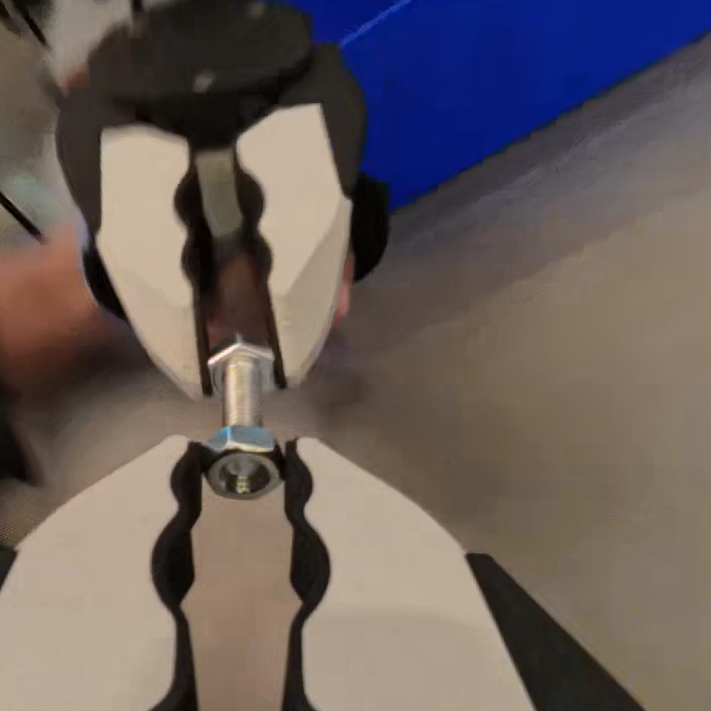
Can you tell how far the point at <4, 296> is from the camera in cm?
~37.7cm.

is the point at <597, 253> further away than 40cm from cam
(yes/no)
No.

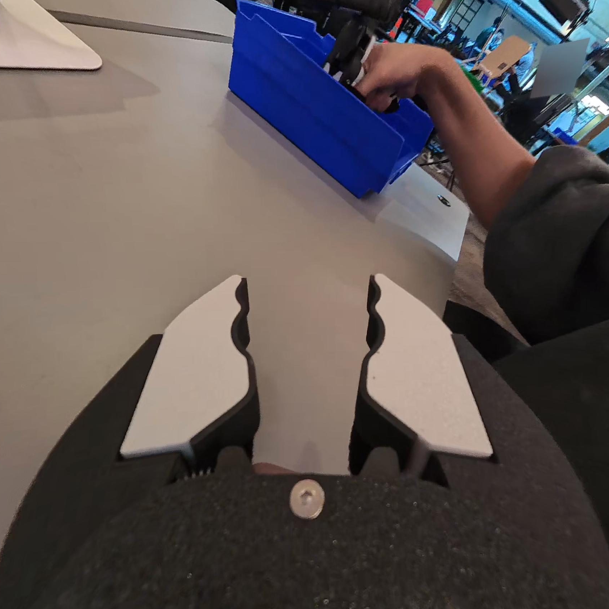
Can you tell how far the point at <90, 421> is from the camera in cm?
~6.7cm.

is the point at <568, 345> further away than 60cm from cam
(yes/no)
No.

